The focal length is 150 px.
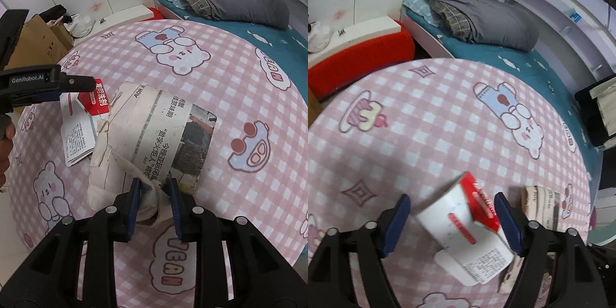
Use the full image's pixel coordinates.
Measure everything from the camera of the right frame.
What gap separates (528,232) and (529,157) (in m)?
0.13

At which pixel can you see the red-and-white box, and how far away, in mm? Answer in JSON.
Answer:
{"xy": [465, 227], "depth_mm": 108}

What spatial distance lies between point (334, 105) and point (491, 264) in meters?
0.23

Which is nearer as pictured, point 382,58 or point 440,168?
point 440,168

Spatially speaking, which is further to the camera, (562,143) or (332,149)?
(562,143)

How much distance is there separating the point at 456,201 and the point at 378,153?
0.08 m

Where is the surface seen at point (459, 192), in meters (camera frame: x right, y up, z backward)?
(-0.002, -0.031, -0.116)

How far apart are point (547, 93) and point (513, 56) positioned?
0.36 metres

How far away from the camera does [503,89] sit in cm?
20.4

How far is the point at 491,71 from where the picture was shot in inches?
8.16

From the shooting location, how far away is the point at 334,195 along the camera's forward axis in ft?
0.29

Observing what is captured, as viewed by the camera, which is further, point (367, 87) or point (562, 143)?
point (562, 143)

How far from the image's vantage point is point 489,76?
0.20 m

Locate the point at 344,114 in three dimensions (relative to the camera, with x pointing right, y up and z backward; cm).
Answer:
(-12.0, 4.2, -11.0)

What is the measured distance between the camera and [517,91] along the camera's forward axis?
0.22m

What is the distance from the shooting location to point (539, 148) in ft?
0.65

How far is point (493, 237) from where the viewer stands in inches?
4.50

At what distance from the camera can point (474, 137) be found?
0.16m
